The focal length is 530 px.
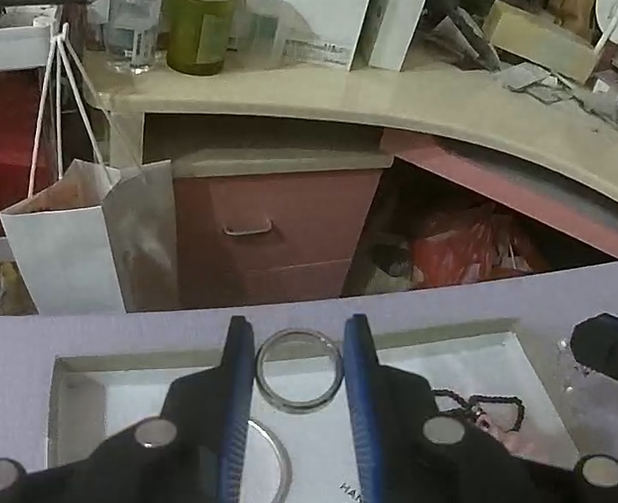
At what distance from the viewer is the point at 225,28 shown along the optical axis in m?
0.546

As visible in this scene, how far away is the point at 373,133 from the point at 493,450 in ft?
2.249

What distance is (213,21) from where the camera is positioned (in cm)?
53.0

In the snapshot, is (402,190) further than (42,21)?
Yes

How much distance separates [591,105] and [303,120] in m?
0.516

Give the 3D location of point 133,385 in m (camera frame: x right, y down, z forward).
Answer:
(-0.096, 0.075, 0.272)

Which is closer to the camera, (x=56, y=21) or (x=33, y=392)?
(x=33, y=392)

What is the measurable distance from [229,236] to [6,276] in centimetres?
35.9

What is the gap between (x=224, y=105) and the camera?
0.546m

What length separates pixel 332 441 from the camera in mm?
277

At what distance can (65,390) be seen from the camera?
250mm

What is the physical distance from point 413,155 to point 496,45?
1.008ft

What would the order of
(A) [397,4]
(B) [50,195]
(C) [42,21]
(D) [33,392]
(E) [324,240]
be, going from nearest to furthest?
(D) [33,392]
(C) [42,21]
(B) [50,195]
(A) [397,4]
(E) [324,240]

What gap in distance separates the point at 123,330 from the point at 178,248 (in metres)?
0.399

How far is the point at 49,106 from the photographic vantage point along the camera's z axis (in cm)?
45.8

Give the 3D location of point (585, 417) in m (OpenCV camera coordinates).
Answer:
(0.193, 0.120, 0.320)

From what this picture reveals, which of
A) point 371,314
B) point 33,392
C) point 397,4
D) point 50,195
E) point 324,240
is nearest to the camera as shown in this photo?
point 33,392

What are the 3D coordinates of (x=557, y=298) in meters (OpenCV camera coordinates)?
(0.208, 0.042, 0.407)

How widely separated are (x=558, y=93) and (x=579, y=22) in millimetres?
207

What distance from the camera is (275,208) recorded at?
709 millimetres

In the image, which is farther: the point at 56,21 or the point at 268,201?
the point at 268,201

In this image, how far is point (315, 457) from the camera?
0.268m

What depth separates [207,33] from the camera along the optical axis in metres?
0.536
